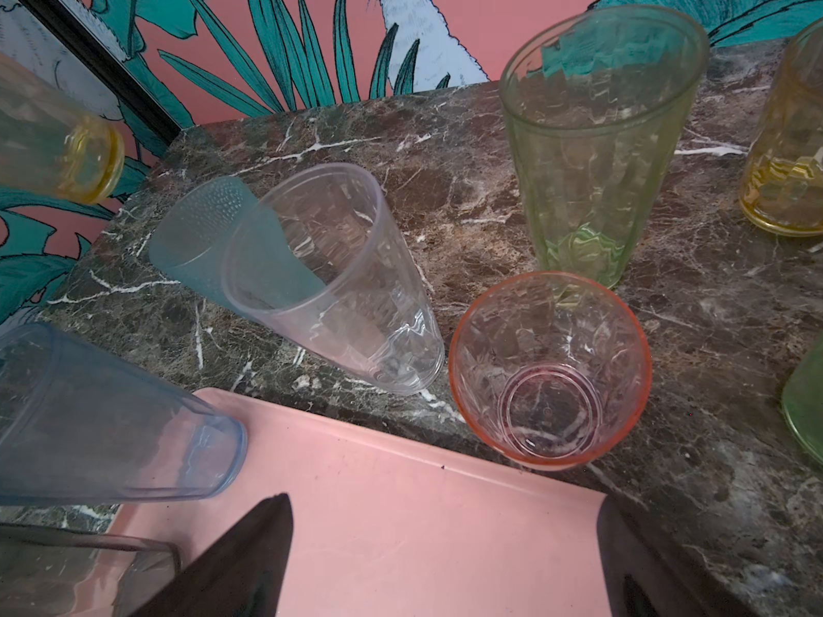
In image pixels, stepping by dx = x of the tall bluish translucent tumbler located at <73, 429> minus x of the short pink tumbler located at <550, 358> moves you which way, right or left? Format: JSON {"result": "left"}
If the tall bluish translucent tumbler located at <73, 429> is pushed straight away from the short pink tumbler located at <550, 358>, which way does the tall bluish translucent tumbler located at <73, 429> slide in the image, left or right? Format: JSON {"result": "left"}
